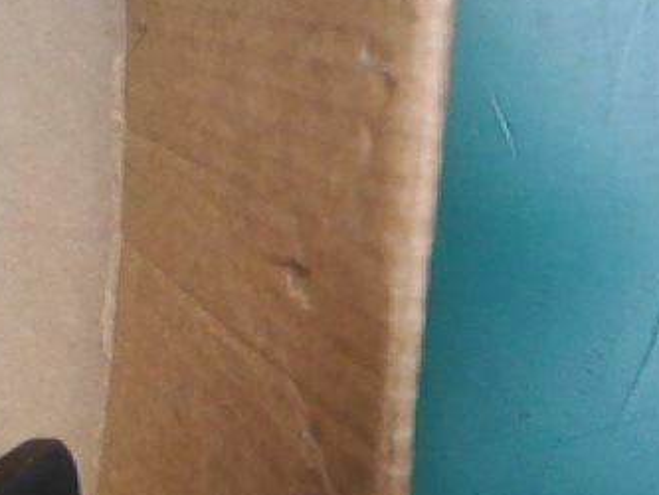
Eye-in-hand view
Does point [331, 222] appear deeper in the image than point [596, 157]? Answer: No.
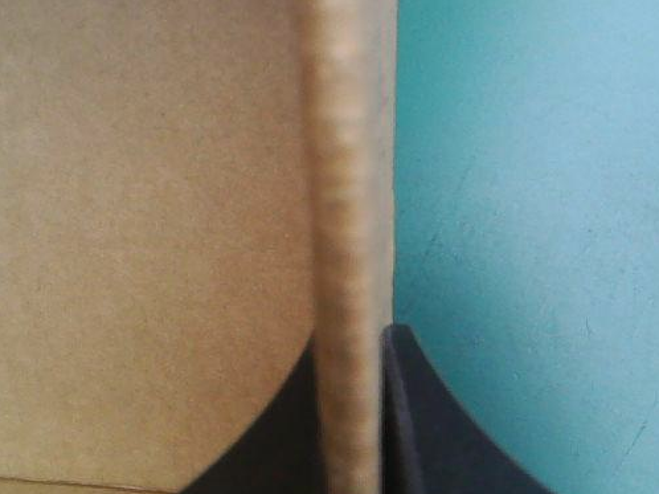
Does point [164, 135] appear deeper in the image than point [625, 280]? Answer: No.
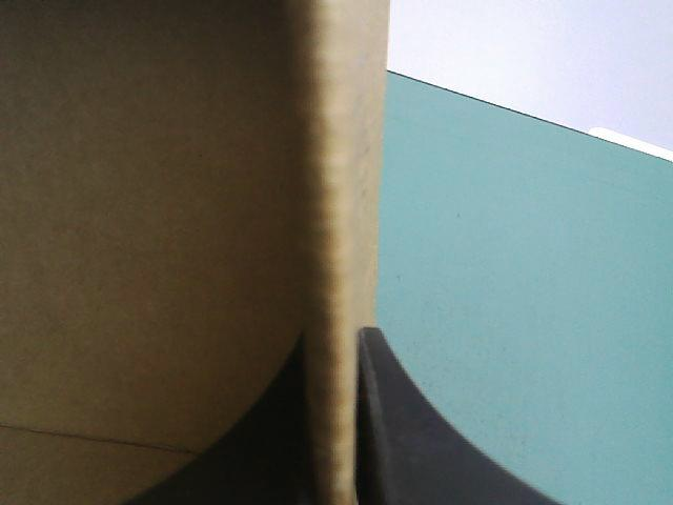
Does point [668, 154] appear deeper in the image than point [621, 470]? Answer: Yes.
